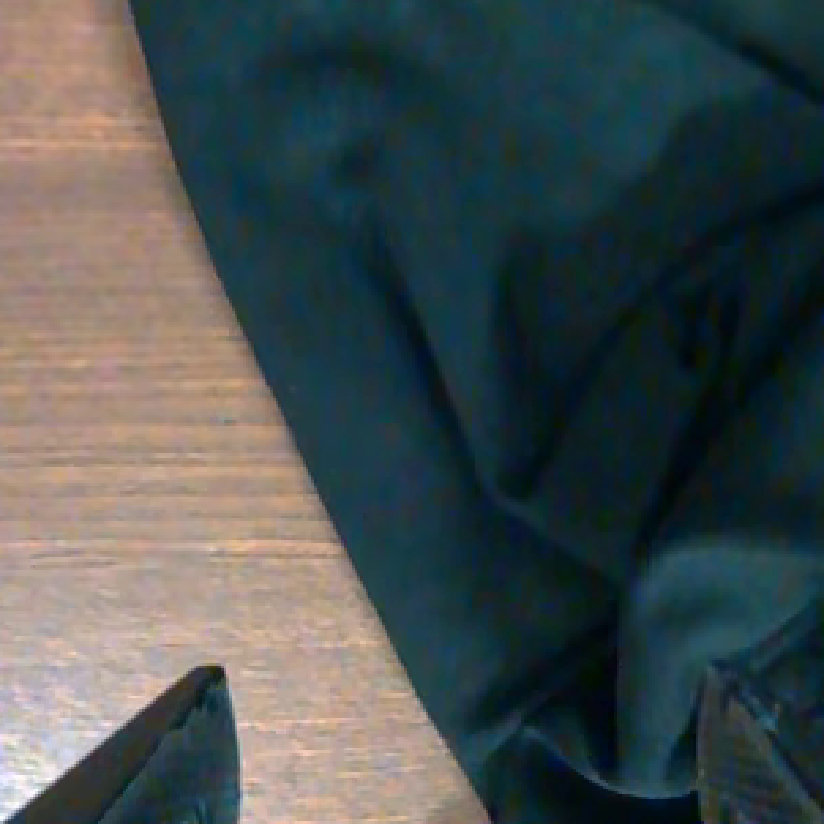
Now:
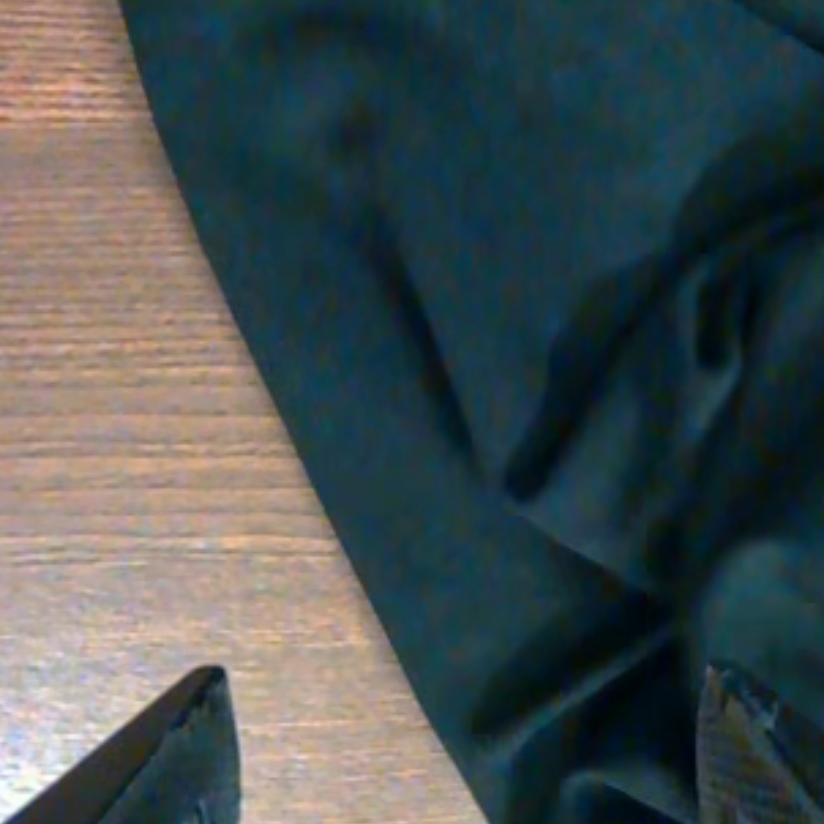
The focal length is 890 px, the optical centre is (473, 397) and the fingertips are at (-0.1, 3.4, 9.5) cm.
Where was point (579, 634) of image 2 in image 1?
[566, 630]
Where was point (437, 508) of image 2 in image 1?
[434, 511]
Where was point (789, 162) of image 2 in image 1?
[765, 188]
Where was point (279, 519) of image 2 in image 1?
[286, 524]
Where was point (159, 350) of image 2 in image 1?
[174, 365]
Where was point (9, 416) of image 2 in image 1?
[33, 426]
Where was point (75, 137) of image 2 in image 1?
[97, 167]
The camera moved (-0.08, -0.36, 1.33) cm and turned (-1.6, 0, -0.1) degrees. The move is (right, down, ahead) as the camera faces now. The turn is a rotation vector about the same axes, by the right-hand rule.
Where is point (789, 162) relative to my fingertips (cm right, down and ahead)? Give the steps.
Same point in image 1: (765, 188)
Lens distortion: small
Without the rotation = (765, 188) rotated by (1.6, 0, 0.1) degrees = (767, 162)
Shift in x = 767 - 789 = -22 px
Pixels from centre = 767 - 473 = 294 px
Depth = (focal length × move right - pixels from centre × move ahead) / shift = (890 × (-0.08) - 294 × 1.33) / (-22) = (-71.2 - 391.02) / (-22) = -462.22 / (-22) = 21.0 cm
Right of the camera = (x - centre x) × depth / focal length = (789 - 473) × 21.0 / 890 = 7.5 cm
Down from the camera = (y - centre y) × depth / focal length = (162 - 397) × 21.0 / 890 = -5.5 cm
From the fingertips = (right, down, depth) - fingertips = (7.5, -5.5, 21.0) - (-0.1, 3.4, 9.5) = (7.6, -8.9, 11.5) cm
Would closing now pinch that exact spot? no
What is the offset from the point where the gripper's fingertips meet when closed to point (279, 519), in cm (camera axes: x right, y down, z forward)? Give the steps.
Same point in image 1: (286, 524)
Lens distortion: small
Without the rotation = (286, 524) rotated by (1.6, 0, 0.1) degrees = (286, 498)
Shift in y = 498 - 519 = -21 px
Pixels from centre = 498 - 397 = 101 px
Depth = (focal length × move down - pixels from centre × move ahead) / shift = (890 × (-0.36) - 101 × 1.33) / (-21) = (-320.4 - 134.33) / (-21) = -454.73 / (-21) = 21.7 cm
Right of the camera = (x - centre x) × depth / focal length = (279 - 473) × 21.7 / 890 = -4.7 cm
Down from the camera = (y - centre y) × depth / focal length = (519 - 397) × 21.7 / 890 = 3.0 cm
From the fingertips = (right, down, depth) - fingertips = (-4.7, 3.0, 21.7) - (-0.1, 3.4, 9.5) = (-4.6, -0.4, 12.2) cm
Would closing now pinch that exact spot? no
